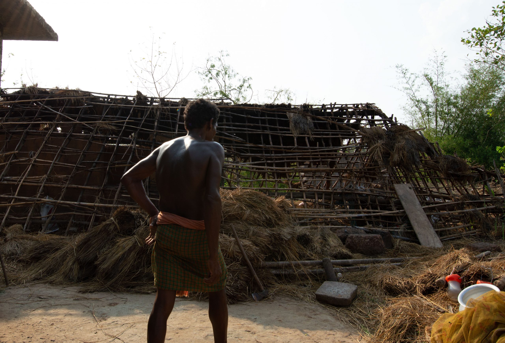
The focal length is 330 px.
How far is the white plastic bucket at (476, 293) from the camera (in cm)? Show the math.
Edge pixels: (459, 309), (499, 288)
Physical size ≈ 33.1 cm
Size in the image = √((499 − 459)² + (309 − 288)²) = 45 px
Depth = focal length × physical size ÷ size in the image = 330 × 33.1 ÷ 45 = 242.7 cm
